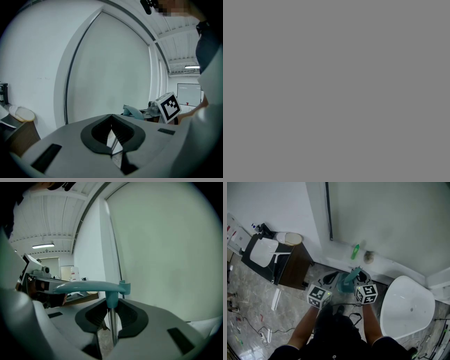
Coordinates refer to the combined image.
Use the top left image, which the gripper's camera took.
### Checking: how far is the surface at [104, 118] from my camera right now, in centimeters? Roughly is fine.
Maybe 8 centimeters.

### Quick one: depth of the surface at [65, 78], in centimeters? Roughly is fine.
Somewhere near 40 centimeters.

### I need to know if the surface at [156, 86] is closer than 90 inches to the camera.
Yes

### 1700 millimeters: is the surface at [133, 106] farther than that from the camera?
No

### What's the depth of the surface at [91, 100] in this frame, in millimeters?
543 millimeters, roughly.

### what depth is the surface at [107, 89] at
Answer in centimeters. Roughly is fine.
About 62 centimeters from the camera.

